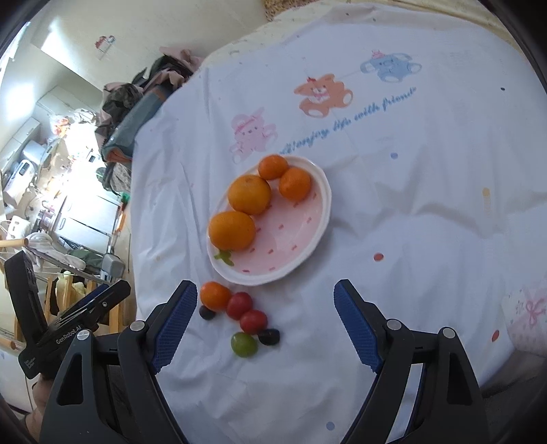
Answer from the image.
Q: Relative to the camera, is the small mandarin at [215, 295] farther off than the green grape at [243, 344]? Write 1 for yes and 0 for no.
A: 1
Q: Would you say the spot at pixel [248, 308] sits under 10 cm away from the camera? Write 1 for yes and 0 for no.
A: 0
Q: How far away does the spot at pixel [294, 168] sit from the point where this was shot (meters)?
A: 0.273
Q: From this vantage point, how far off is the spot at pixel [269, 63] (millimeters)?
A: 491
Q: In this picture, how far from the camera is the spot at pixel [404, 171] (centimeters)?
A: 20.5
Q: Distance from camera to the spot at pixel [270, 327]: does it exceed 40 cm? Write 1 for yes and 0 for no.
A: 0
